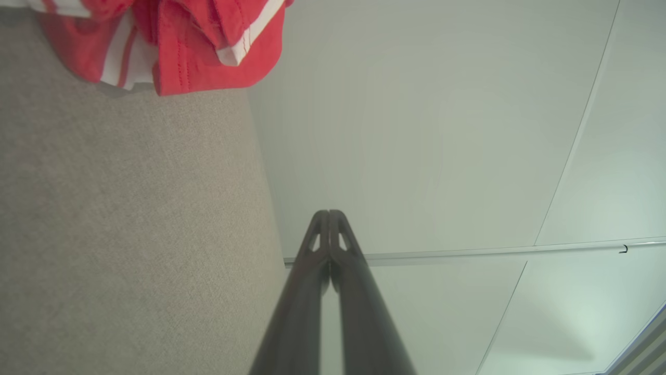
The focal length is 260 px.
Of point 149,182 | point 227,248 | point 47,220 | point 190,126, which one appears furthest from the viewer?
point 227,248

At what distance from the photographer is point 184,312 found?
0.209 meters

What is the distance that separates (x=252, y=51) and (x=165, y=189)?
4.76 inches

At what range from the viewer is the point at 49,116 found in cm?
11.6

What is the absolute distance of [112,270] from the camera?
14.9 cm

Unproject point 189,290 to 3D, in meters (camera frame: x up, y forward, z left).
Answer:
(-0.079, 0.216, 0.122)

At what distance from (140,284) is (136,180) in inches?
2.76

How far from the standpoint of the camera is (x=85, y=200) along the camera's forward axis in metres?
0.134

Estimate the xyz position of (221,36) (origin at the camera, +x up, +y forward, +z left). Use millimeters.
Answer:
(86, 132, 58)

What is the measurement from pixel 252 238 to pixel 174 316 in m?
0.170

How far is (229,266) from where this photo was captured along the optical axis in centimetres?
28.6

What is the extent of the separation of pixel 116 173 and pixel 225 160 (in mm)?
145

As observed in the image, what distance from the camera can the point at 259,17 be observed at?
0.148 m

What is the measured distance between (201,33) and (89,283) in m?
0.149

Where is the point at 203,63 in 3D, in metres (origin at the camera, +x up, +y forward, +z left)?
(0.081, 0.150, 0.077)

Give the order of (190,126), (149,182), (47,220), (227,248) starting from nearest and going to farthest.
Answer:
(47,220), (149,182), (190,126), (227,248)

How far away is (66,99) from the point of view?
12.4cm

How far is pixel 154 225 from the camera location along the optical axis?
0.182m

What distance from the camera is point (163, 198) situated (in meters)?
0.191

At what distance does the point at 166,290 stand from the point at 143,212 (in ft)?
0.209

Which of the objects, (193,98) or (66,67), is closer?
(66,67)

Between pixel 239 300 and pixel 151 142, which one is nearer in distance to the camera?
pixel 151 142

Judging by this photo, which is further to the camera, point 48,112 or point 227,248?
point 227,248
